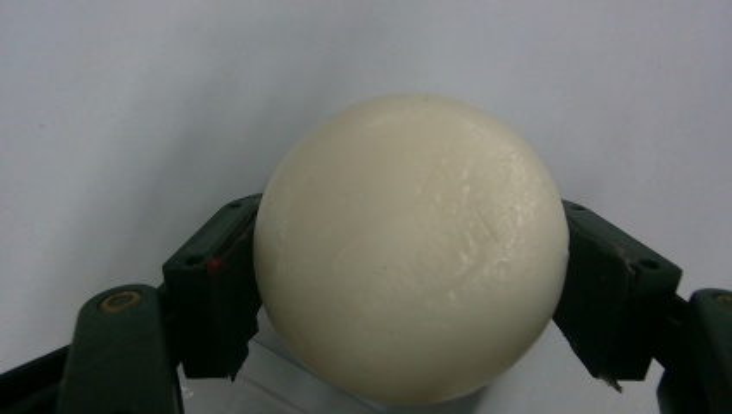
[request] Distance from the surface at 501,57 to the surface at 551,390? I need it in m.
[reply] 0.098 metres
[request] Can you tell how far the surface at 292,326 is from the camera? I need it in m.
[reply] 0.071 metres
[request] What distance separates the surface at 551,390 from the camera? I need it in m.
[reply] 0.107 metres
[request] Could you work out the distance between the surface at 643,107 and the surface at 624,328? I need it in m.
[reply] 0.074 metres
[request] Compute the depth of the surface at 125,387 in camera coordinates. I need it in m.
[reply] 0.048 metres
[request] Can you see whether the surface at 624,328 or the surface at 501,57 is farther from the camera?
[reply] The surface at 501,57
